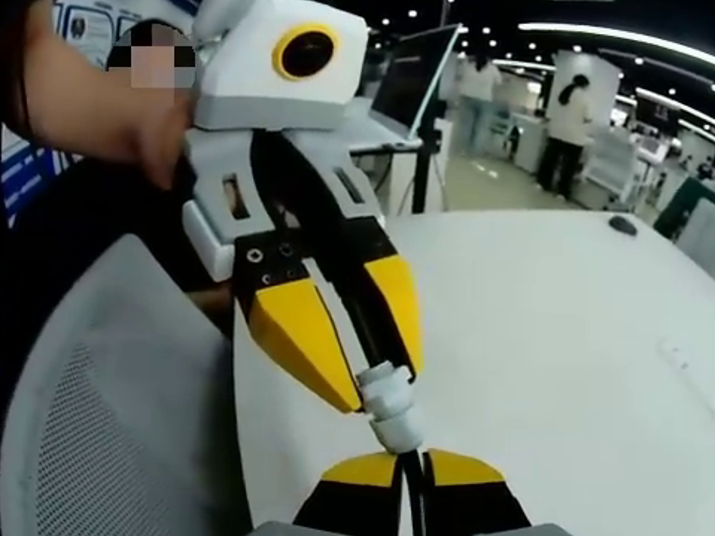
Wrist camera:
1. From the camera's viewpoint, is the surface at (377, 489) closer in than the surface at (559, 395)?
Yes
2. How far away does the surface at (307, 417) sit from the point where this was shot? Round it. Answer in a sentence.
That's 0.26 metres.
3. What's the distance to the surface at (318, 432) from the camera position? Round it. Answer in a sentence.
The camera is 0.25 metres from the surface at (318, 432).
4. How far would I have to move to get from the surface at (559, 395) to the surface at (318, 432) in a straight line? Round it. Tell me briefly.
Close to 0.25 metres.
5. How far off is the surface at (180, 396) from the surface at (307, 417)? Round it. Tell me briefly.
Somewhere around 0.13 metres.
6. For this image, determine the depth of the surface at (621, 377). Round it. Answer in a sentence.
The surface at (621, 377) sits about 0.27 metres away.
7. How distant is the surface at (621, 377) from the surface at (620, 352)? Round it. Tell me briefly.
Around 0.05 metres.
